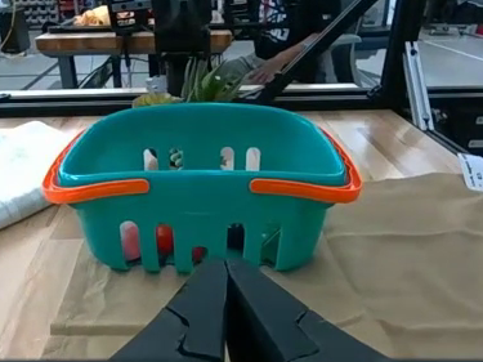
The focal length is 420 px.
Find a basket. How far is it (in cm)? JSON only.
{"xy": [271, 201], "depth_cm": 28.3}
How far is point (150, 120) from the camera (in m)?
0.410
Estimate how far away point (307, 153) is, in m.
0.384
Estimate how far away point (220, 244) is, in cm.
31.4
